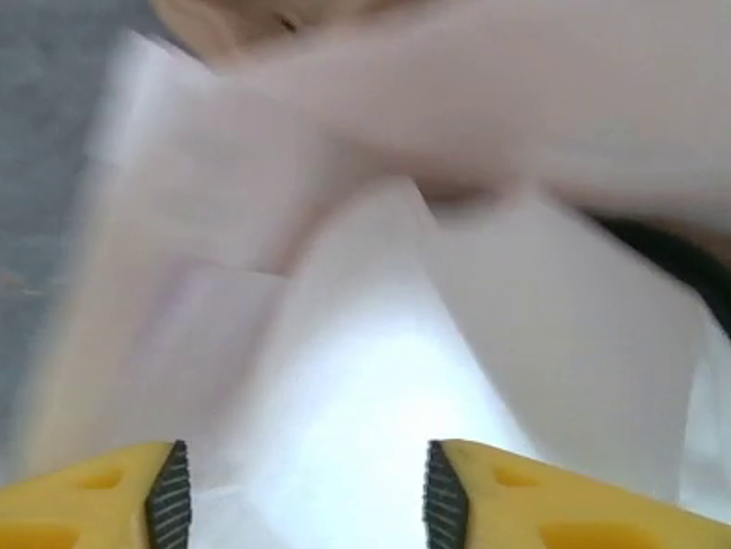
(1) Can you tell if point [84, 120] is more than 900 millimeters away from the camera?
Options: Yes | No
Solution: No
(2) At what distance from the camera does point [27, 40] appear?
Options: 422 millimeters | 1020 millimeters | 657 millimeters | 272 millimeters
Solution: 422 millimeters
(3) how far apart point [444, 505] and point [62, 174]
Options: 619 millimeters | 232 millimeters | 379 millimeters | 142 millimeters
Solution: 379 millimeters
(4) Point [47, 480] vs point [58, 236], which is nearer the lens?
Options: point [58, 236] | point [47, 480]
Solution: point [47, 480]
